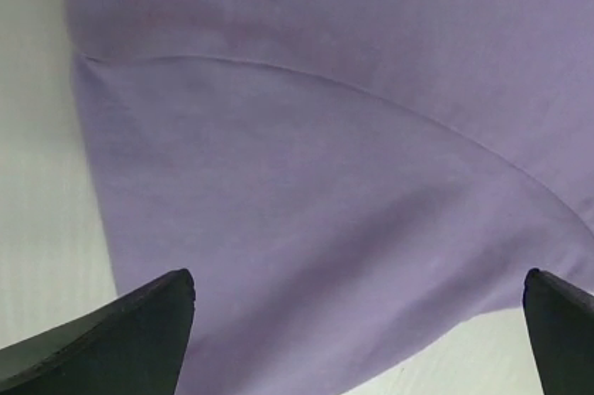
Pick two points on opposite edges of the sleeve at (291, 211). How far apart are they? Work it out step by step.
Actual span ≈ 14.5 cm
Endpoints: (112, 263), (493, 154)
Span in the image = sqrt((493 - 112)^2 + (263 - 154)^2) = 396 px
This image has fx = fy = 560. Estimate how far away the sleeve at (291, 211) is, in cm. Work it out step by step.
Depth = focal length * actual span / span in the image = 560 * 14.5 / 396 = 20.5 cm
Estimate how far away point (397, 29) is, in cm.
17.7
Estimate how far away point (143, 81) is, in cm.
17.1
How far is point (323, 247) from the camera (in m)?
0.21
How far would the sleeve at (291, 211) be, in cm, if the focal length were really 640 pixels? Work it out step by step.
Depth = focal length * actual span / span in the image = 640 * 14.5 / 396 = 23.4 cm
